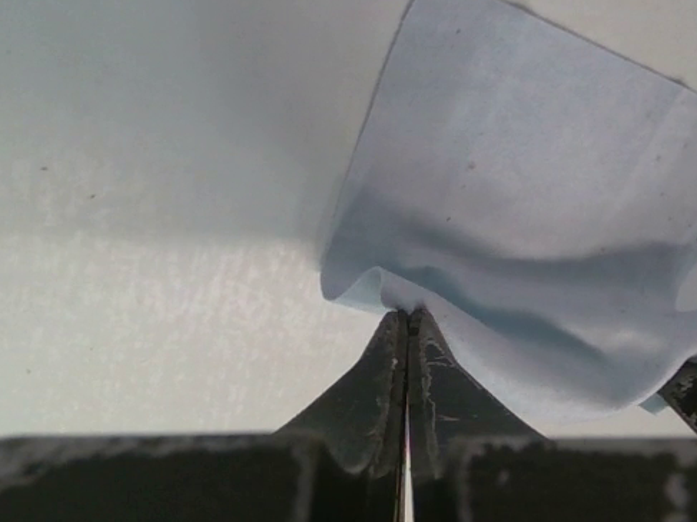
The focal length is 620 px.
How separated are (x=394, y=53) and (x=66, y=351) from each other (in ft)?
0.357

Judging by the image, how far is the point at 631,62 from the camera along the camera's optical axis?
0.161m

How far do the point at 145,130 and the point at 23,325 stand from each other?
0.057m

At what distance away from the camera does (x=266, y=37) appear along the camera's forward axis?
135 mm

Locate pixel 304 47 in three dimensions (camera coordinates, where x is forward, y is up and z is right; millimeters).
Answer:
(138, 48, -10)

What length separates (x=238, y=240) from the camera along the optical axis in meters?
0.158

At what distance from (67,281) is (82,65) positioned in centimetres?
5.1

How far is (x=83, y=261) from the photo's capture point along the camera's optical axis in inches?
5.90

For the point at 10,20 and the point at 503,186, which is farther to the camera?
the point at 503,186

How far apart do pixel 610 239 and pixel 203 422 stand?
0.453 ft

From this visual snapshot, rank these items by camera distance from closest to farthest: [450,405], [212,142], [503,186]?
1. [450,405]
2. [212,142]
3. [503,186]

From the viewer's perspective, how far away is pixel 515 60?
0.152 meters

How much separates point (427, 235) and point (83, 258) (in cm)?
8.7

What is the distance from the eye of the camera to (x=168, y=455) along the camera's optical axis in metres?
0.035

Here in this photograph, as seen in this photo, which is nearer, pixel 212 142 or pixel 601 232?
pixel 212 142

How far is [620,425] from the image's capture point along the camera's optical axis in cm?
24.5

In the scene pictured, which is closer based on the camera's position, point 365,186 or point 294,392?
point 365,186

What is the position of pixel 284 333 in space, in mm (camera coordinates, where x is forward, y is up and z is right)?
(176, -20, -18)

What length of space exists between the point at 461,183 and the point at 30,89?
4.03 inches

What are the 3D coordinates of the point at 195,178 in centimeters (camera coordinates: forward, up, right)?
(14.7, 1.9, -3.5)

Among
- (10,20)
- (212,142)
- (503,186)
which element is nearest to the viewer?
(10,20)

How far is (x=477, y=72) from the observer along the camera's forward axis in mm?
151

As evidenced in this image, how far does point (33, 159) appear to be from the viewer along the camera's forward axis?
0.136 metres
